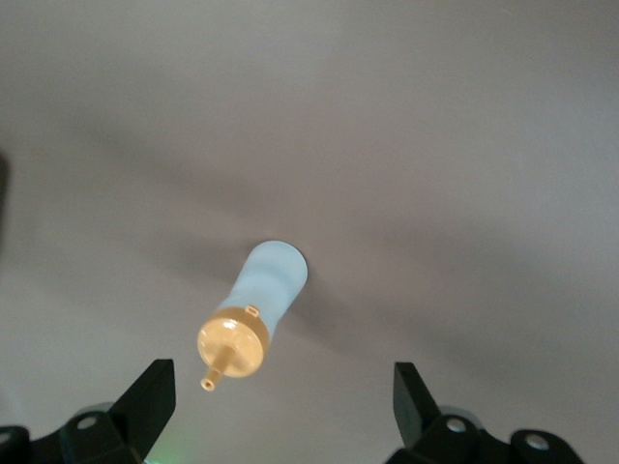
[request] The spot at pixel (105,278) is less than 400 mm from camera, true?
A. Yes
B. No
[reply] B
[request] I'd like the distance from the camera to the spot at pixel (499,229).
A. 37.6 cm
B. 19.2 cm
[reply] A
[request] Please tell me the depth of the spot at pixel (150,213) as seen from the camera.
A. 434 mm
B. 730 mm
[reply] A
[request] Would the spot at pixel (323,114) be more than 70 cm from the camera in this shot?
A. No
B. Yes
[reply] A
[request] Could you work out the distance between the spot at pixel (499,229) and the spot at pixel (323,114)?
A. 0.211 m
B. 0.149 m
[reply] A
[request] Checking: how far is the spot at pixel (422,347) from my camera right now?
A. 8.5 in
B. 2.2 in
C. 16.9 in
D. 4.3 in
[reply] C
